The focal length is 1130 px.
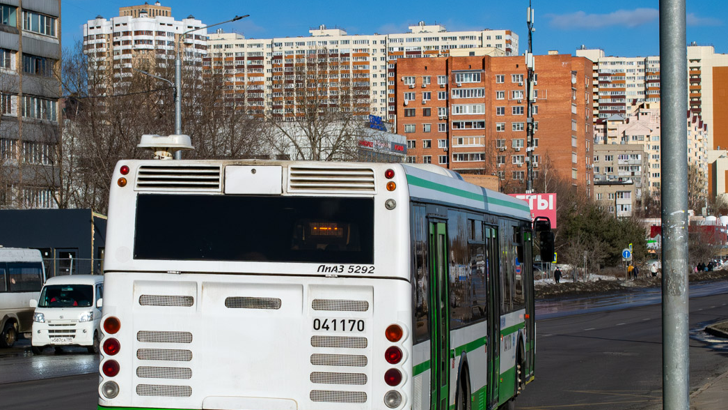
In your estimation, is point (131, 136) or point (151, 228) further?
point (131, 136)

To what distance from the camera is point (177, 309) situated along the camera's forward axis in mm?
8662

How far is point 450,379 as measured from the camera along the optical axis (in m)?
10.2

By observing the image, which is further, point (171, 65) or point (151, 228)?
point (171, 65)

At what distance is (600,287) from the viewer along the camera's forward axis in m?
79.9

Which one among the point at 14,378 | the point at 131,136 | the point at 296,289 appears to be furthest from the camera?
the point at 131,136

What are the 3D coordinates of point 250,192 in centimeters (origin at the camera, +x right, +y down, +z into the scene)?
(-89, -10, 882)

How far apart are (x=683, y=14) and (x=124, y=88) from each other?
53.0m

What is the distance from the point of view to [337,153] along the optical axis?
72.1 m

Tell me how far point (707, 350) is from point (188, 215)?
21190 millimetres

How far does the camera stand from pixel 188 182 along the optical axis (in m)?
8.92

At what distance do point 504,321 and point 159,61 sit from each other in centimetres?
5130

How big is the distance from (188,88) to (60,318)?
3652cm

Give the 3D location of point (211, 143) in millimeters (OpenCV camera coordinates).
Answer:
(-8082, -3274, 59765)

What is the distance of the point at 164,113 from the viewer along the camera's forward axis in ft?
195

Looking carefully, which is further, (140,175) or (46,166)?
(46,166)

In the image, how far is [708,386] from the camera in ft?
56.8

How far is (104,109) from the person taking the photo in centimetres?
5974

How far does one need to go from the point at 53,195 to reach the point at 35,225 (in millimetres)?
18572

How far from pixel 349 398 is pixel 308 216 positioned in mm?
1414

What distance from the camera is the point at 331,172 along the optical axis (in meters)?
8.79

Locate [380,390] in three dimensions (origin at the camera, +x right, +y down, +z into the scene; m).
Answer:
(0.12, 1.37, 8.37)

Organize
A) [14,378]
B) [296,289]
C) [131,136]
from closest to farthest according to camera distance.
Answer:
1. [296,289]
2. [14,378]
3. [131,136]
